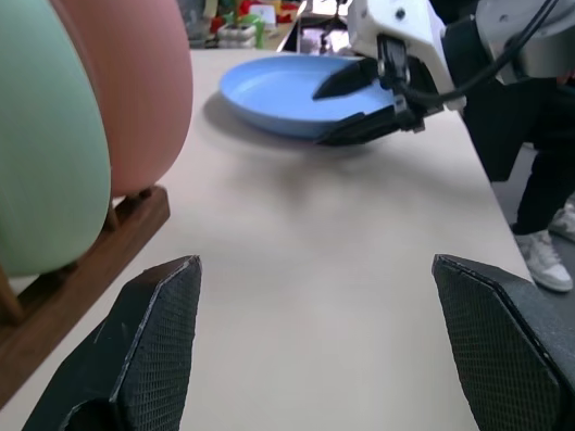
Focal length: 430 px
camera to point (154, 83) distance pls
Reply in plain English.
20.2 centimetres.
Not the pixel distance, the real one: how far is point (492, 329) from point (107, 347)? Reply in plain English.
Somewhere around 6.5 centimetres.
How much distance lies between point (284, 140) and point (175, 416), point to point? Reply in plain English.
Around 33.1 centimetres.
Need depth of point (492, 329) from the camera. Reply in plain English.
7.5 centimetres or so.
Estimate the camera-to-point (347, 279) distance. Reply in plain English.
That's 24.5 centimetres.
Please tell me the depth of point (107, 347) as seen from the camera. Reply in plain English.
Estimated at 6.4 centimetres.
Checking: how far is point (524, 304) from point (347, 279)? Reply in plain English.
That's roughly 17.5 centimetres.
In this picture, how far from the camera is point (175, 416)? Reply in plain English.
The camera is 7.7 centimetres from point (175, 416).
